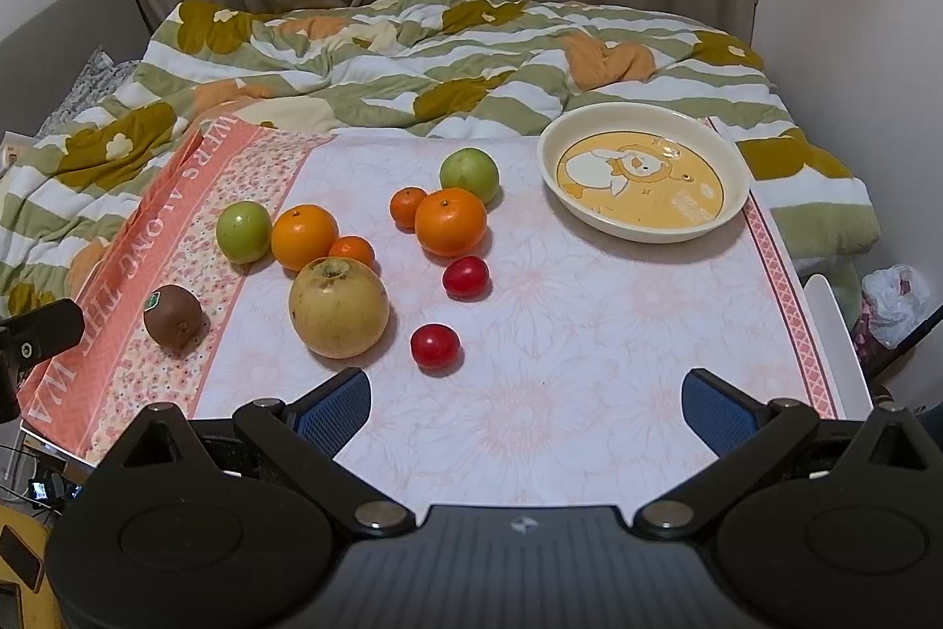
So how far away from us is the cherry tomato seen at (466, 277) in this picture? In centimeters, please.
36.1 cm
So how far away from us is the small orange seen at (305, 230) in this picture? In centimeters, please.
36.6 cm
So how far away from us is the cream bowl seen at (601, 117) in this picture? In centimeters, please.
50.2 cm
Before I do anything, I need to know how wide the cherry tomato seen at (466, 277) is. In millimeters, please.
36 mm
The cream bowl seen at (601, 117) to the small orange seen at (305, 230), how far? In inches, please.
12.5 in
